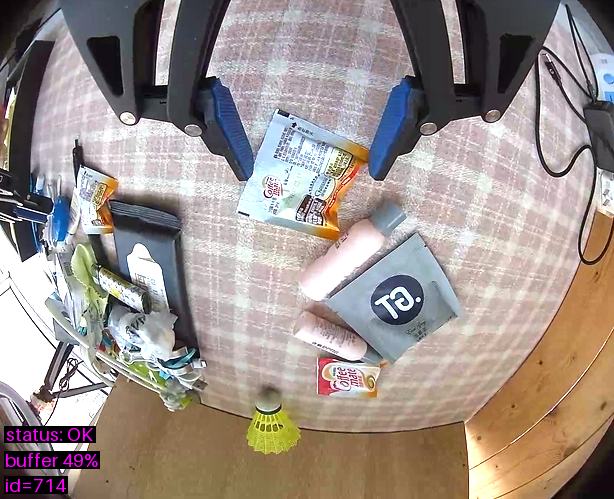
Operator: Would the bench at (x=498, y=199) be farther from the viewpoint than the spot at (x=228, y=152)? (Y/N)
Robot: Y
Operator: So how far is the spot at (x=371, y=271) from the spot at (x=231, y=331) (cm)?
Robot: 12.3
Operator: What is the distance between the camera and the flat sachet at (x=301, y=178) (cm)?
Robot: 12.7
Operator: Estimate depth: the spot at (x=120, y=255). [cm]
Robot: 14.9
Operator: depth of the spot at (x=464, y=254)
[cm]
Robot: 13.8
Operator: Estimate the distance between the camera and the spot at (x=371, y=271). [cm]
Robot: 14.5
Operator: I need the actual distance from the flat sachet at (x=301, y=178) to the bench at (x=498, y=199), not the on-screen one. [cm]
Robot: 13.4
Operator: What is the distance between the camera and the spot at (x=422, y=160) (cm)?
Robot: 12.1
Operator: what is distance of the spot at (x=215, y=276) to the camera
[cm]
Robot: 16.0
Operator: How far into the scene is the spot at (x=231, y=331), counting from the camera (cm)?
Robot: 17.8
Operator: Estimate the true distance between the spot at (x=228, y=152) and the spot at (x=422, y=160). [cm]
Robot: 10.4
